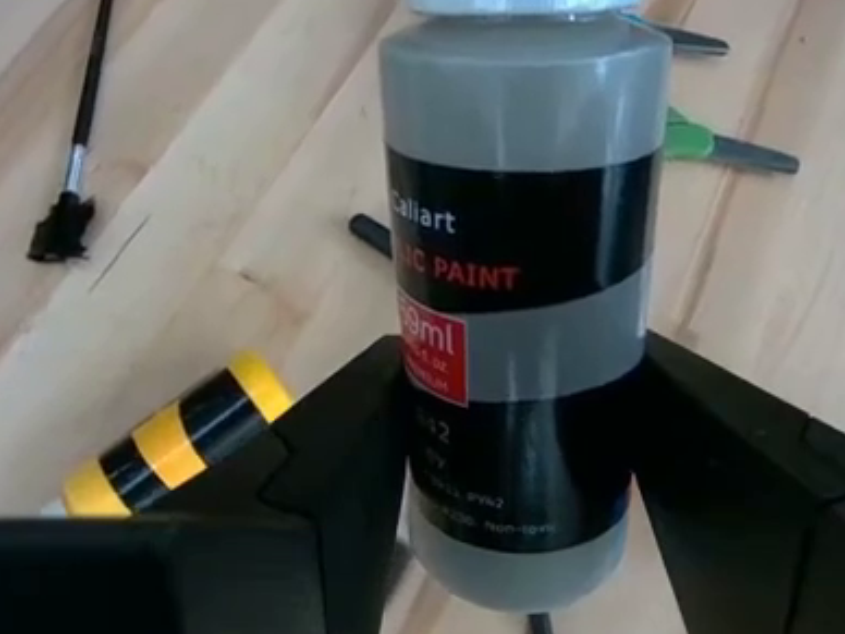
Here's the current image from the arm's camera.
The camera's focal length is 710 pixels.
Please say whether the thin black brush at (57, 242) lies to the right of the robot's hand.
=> no
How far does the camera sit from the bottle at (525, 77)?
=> 7.0 cm
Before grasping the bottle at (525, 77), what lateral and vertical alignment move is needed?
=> left: 0.4 cm / up: 4.7 cm
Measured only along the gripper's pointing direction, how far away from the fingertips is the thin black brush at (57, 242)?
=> 16.0 cm
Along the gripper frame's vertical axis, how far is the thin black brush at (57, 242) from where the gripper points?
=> down: 3.8 cm
